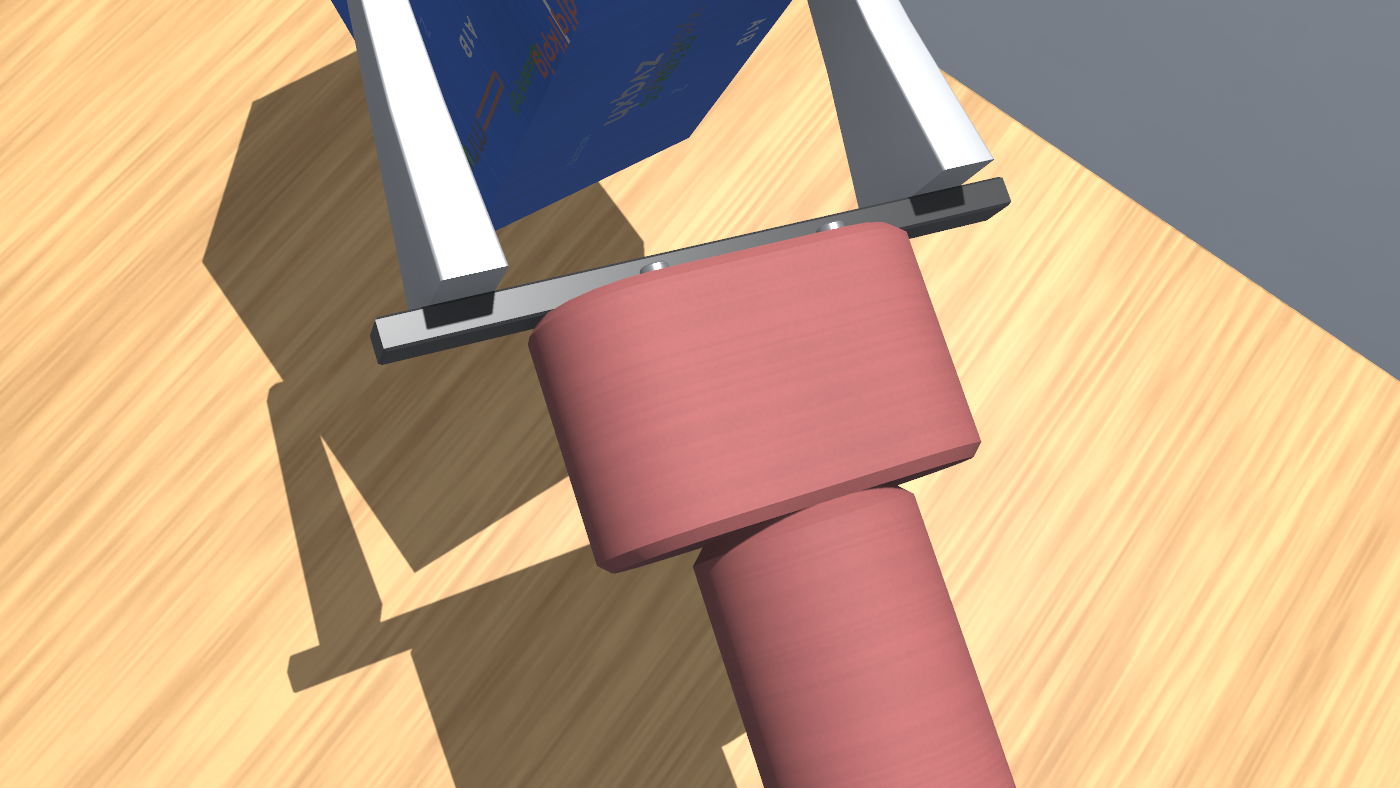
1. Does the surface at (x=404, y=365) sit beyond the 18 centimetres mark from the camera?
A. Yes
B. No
A.
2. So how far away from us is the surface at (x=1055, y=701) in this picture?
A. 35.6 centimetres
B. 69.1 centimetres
A.
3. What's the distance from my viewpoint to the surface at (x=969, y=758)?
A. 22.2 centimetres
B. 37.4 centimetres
A.
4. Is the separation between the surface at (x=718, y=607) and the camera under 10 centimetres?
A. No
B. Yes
A.
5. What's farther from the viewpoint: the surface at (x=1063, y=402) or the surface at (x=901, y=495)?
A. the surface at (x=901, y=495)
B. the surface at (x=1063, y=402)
B.
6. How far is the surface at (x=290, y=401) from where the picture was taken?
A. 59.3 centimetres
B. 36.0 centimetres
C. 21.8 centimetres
B.
